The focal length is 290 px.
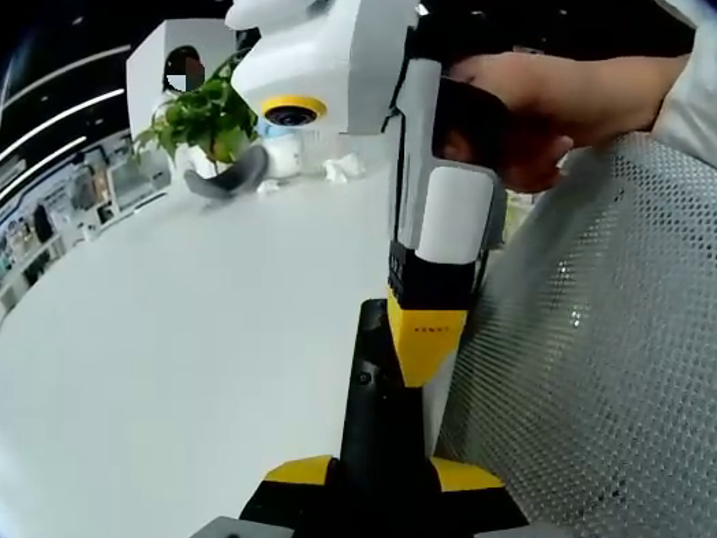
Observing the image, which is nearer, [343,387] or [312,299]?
[343,387]

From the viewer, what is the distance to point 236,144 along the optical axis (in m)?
0.531

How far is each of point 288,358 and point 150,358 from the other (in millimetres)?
125

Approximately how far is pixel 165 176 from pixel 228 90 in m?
2.530

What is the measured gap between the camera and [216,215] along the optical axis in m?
0.450

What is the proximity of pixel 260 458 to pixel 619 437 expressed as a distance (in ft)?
0.512

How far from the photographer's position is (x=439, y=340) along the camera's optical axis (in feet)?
0.369

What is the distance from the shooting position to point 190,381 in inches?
6.29

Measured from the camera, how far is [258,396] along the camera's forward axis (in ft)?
0.488

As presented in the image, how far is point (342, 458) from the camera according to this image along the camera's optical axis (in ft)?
0.318

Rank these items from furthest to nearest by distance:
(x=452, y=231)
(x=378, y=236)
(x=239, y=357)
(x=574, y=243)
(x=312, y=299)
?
1. (x=378, y=236)
2. (x=312, y=299)
3. (x=239, y=357)
4. (x=574, y=243)
5. (x=452, y=231)

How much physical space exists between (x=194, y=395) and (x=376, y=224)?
0.850 feet

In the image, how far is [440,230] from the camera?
9.4 cm

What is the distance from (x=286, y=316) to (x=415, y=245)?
14.1cm

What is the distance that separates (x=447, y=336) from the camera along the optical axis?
0.367 feet

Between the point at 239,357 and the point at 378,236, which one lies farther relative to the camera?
the point at 378,236

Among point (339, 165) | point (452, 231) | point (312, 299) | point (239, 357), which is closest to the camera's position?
point (452, 231)

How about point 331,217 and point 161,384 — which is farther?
point 331,217

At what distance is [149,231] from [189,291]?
1.119ft

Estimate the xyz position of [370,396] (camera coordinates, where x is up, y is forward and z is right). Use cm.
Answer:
(-5.7, 12.0, 0.5)

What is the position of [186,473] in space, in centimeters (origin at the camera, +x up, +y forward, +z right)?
(-10.2, 10.5, -9.7)

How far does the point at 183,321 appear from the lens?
0.215 meters

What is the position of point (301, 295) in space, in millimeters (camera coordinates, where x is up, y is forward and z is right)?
(-21, 229, -46)
